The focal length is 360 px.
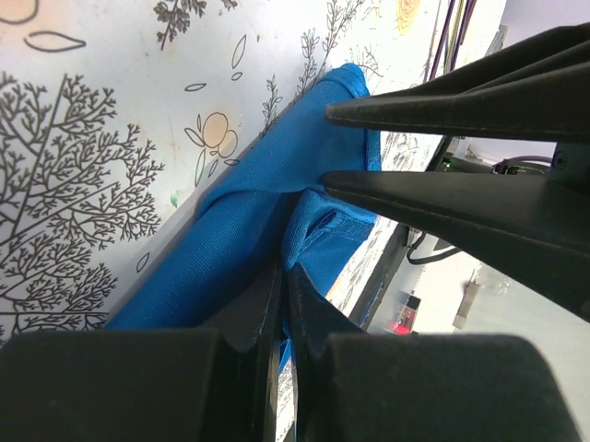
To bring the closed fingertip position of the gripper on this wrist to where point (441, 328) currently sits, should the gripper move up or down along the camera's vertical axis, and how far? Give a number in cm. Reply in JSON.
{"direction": "down", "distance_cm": 64.6}

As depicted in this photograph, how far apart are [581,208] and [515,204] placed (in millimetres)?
18

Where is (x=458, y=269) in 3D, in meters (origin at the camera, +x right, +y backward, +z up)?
(1.138, -2.395, -0.300)

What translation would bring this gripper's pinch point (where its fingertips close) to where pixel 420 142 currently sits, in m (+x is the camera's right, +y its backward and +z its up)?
(0.126, -0.187, 0.095)

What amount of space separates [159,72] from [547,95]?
8.1 cm

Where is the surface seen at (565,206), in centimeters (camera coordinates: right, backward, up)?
(7.6, -9.8, 0.5)

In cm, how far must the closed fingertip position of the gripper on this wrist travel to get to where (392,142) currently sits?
14.9

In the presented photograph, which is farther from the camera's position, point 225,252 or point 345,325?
point 225,252

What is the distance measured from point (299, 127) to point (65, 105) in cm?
7.4

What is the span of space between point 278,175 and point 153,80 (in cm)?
5.0

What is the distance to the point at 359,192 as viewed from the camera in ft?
0.360

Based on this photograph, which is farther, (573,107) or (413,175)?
(413,175)

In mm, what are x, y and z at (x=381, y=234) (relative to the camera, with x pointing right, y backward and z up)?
(85, -330, -9)

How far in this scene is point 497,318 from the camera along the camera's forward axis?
235.7cm

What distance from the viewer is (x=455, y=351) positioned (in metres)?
0.032

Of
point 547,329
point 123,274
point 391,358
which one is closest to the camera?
point 391,358

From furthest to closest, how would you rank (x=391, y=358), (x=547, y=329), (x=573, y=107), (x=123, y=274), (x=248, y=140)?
(x=547, y=329) → (x=248, y=140) → (x=123, y=274) → (x=573, y=107) → (x=391, y=358)

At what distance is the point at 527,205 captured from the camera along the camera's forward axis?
9.8 cm

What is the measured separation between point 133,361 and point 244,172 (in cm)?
8.4

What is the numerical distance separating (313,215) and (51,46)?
0.313 ft

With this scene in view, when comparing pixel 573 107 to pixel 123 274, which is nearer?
pixel 573 107

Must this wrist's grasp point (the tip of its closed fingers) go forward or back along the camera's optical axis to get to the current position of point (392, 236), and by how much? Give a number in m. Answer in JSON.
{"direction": "forward", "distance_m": 0.227}

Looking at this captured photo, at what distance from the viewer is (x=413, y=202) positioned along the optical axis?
0.099m

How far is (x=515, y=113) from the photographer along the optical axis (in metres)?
0.076

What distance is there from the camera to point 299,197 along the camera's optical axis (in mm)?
133

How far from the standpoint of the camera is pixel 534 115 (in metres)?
0.074

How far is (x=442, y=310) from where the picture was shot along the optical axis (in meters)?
2.315
